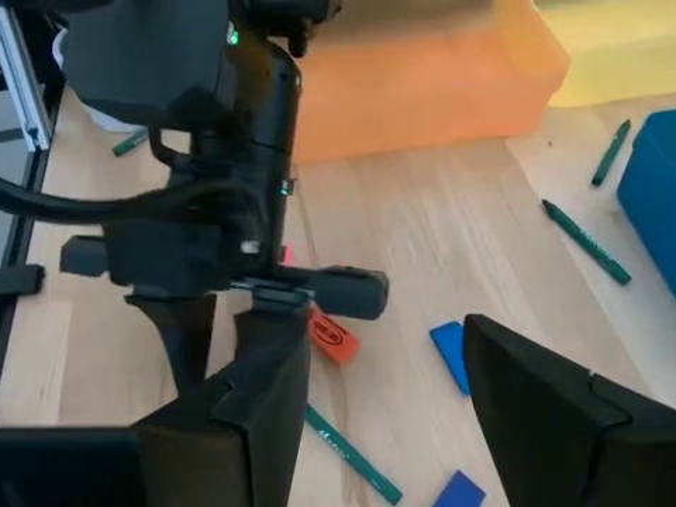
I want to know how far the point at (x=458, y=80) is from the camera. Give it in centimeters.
Around 45.9 centimeters
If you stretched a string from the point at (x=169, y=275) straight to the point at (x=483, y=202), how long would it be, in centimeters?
Around 26.5 centimeters
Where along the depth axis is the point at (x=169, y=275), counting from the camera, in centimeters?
Around 19.7 centimeters
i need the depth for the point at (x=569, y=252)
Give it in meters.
Around 0.340 meters
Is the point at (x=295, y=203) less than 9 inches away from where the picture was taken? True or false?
False
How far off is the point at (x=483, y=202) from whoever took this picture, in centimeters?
Around 37.2 centimeters
